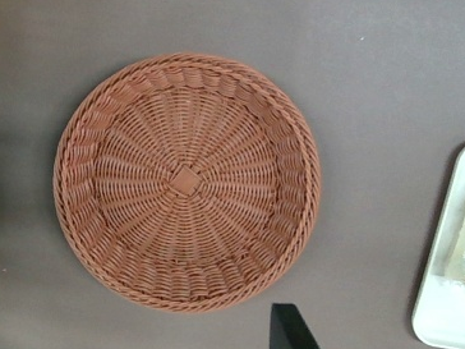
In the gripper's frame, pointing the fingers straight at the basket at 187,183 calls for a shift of 4.0 centimetres right and 5.4 centimetres down.
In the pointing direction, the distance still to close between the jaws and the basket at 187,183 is 42.0 centimetres.
